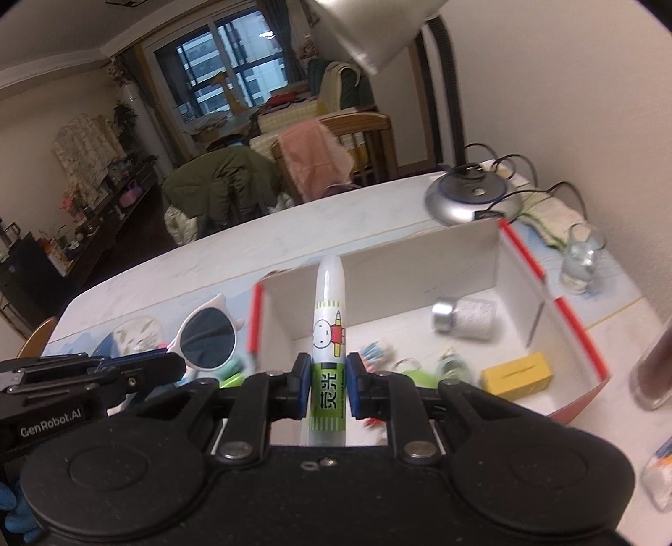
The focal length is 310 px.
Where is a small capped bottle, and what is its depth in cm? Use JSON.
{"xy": [464, 317], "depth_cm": 31.3}
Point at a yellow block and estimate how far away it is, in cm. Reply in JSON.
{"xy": [519, 374], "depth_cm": 25.4}
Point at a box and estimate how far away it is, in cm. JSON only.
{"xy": [521, 286], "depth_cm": 28.7}
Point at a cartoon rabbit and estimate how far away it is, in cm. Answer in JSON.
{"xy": [329, 328], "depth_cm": 14.2}
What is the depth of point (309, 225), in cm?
60.0
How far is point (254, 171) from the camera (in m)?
1.20
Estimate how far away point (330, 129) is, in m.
1.08
